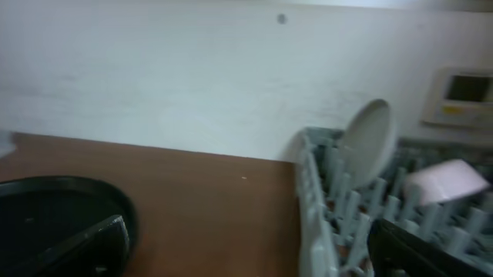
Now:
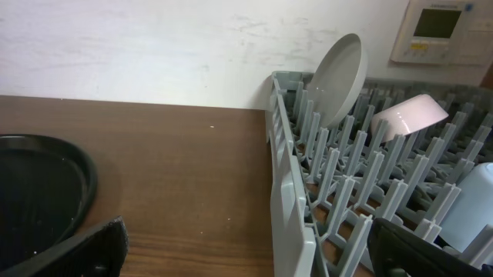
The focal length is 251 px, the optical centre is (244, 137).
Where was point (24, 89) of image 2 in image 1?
[81, 133]
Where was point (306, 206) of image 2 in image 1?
[337, 276]
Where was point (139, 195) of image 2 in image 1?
[173, 244]
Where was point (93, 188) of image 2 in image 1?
[134, 233]
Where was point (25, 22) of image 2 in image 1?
[92, 79]
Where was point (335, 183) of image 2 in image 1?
[367, 249]
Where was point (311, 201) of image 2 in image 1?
[341, 266]
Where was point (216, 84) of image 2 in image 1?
[248, 136]
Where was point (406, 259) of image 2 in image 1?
on the gripper
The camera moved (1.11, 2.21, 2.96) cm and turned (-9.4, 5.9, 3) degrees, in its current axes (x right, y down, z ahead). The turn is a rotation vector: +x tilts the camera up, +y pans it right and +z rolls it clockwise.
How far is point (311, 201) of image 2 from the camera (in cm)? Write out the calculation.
Match in image 1: (341, 266)
Lens distortion: small
Without the rotation = (341, 266) rotated by (9.4, -5.9, -3) degrees = (312, 210)
Disparity in y = 210 - 201 = 9 px, too small to triangulate
Estimated depth ≈ 34.1 cm
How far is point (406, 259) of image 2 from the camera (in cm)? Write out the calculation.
Match in image 1: it moves with the camera, so can't triangulate
Estimated depth ≈ 7.3 cm
